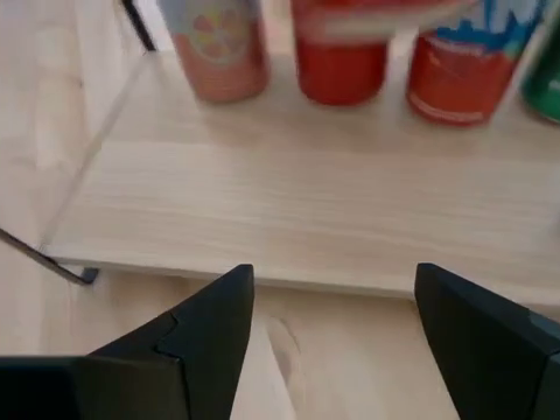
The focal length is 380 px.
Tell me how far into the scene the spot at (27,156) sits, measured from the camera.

35.0 centimetres

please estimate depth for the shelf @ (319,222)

22.1 centimetres

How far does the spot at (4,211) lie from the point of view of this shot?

31.8 centimetres

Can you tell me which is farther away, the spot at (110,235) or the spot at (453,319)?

the spot at (110,235)

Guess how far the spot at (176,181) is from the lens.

25.1 centimetres

